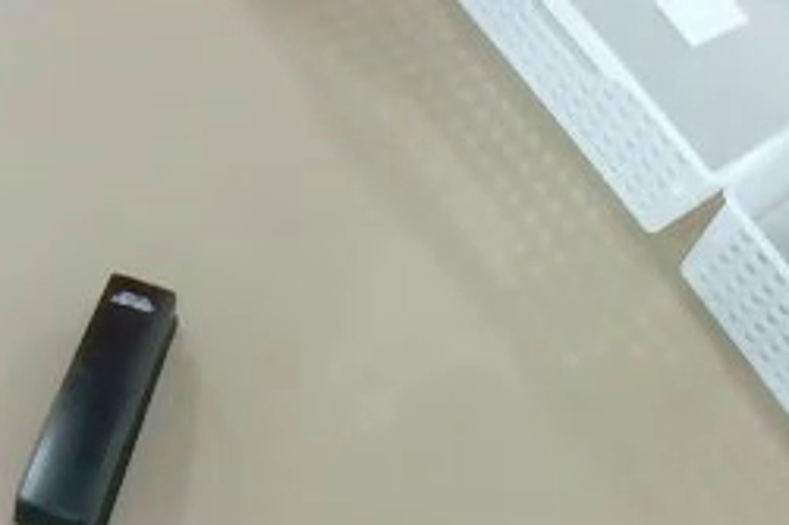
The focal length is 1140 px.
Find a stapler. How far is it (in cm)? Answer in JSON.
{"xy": [95, 432], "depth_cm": 40.1}
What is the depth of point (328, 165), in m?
0.531
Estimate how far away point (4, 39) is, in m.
0.517
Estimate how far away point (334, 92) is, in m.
0.548
